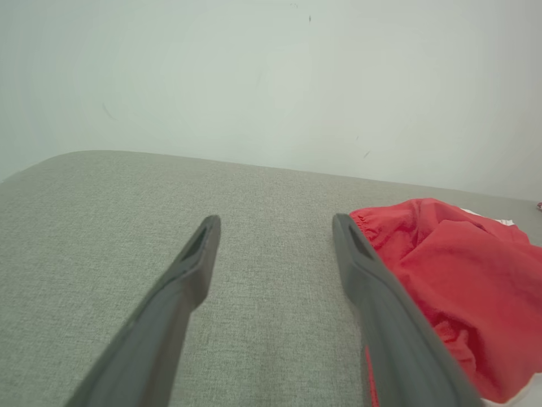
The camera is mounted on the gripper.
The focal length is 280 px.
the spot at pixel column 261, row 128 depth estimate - 63.3 centimeters
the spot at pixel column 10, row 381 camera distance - 15.7 centimeters
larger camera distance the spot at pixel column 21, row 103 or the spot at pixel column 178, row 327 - the spot at pixel column 21, row 103
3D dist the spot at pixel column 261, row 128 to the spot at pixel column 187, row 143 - 17.5 centimeters
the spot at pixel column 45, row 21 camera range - 53.2 centimeters
